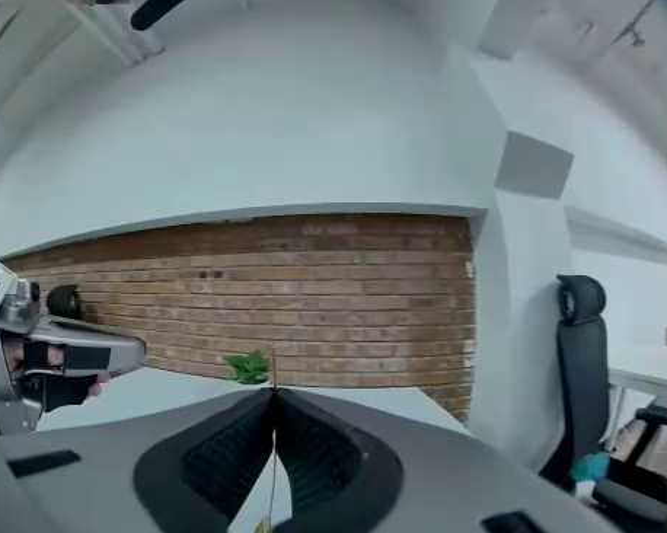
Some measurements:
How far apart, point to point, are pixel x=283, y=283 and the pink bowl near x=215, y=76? Not found.
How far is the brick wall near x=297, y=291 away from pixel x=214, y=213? Around 44.1 cm.
